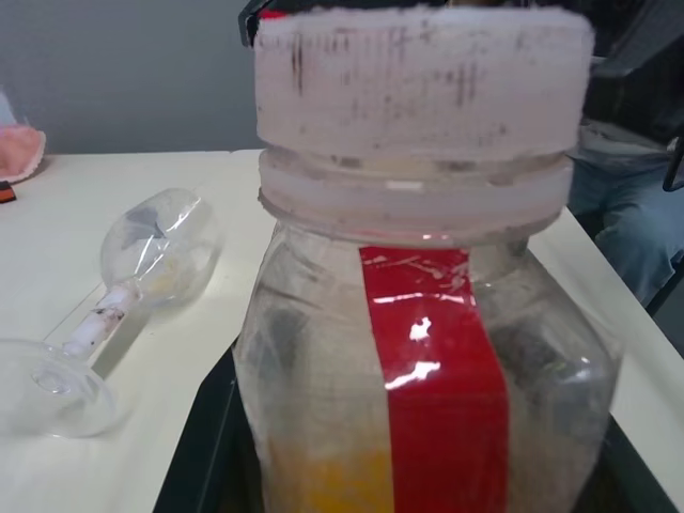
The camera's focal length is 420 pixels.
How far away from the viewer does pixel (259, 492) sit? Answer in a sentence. In camera coordinates, pixel (259, 492) has a depth of 6.3 centimetres.
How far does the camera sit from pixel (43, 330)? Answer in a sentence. The depth of pixel (43, 330) is 29.0 centimetres.
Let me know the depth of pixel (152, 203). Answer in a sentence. The distance from the camera to pixel (152, 203) is 30.2 centimetres.
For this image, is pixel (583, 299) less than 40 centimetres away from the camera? yes
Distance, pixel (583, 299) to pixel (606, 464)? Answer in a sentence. The distance separating pixel (583, 299) and pixel (606, 464) is roughly 27.3 centimetres.
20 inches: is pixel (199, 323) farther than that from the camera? no
